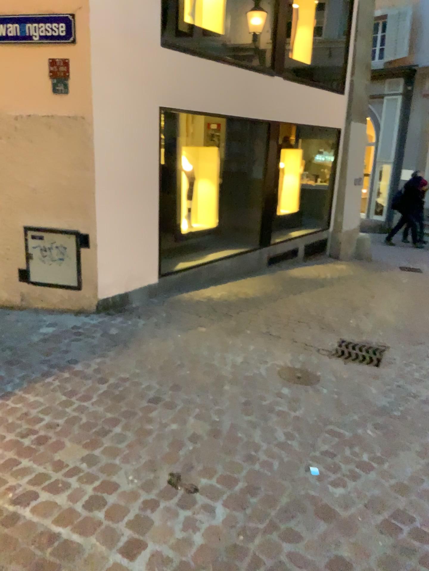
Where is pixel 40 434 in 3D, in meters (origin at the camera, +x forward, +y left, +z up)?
(2.42, 0.88, -0.79)

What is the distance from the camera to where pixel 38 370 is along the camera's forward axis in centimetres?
316

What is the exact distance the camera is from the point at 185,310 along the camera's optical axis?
15.0 feet

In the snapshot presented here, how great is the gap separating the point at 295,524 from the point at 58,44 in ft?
12.4

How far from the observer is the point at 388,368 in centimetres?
355

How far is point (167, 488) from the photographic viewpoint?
2.06m

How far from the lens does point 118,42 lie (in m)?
3.94

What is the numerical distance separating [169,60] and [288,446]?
362cm

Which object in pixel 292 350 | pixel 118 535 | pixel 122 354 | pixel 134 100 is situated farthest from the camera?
pixel 134 100

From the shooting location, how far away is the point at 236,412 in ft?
9.06

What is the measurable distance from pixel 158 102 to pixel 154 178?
0.69 metres

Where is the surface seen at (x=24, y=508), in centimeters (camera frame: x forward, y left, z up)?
(189, 75, -91)

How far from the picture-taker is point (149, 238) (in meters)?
4.67

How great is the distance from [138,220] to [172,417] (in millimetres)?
2308

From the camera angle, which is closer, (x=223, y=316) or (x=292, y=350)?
(x=292, y=350)

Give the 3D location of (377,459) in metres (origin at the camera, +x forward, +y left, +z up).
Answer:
(2.37, -0.81, -0.89)

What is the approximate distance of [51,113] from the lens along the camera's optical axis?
13.1 feet

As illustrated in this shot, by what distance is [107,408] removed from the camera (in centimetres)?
272

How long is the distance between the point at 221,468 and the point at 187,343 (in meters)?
1.60

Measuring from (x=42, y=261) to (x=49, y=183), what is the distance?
0.71 meters

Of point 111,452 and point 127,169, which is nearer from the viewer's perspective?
point 111,452

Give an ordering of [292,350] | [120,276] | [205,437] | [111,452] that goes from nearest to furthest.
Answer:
1. [111,452]
2. [205,437]
3. [292,350]
4. [120,276]

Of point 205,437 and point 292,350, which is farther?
point 292,350
